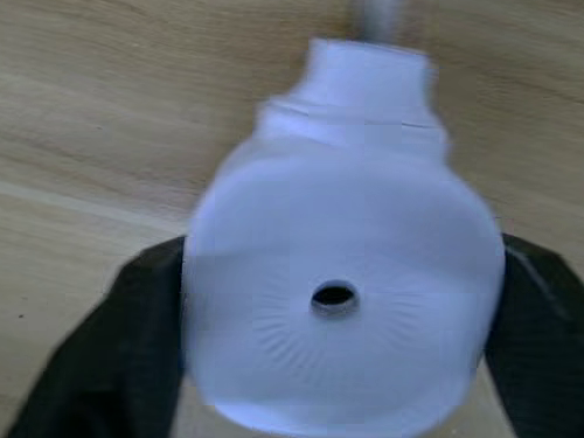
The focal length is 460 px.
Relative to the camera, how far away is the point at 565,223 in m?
0.119

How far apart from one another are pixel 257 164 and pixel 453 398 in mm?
57

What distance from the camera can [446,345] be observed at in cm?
8.4

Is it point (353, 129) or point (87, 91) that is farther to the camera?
point (87, 91)

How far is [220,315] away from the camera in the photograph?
3.28 inches

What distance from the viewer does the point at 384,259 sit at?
8.1cm

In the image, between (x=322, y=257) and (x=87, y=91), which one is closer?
(x=322, y=257)

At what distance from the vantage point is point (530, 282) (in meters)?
0.077

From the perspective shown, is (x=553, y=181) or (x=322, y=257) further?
(x=553, y=181)

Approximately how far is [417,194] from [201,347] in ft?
0.156

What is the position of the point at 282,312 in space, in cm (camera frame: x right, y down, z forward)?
(-0.2, 1.7, 8.4)

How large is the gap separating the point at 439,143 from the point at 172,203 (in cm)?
7.1

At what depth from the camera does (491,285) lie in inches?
3.23

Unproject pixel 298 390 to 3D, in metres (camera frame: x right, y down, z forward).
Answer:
(0.001, 0.032, 0.087)

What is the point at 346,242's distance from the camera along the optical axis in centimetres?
8.0

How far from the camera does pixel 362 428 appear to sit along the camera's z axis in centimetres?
8.9

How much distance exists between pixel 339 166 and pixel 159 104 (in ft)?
0.188

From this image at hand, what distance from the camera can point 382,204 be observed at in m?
0.077

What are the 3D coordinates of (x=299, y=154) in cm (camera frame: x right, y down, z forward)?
(0.1, -1.1, 7.7)

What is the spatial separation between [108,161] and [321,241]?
67mm

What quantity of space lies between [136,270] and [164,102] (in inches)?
1.91
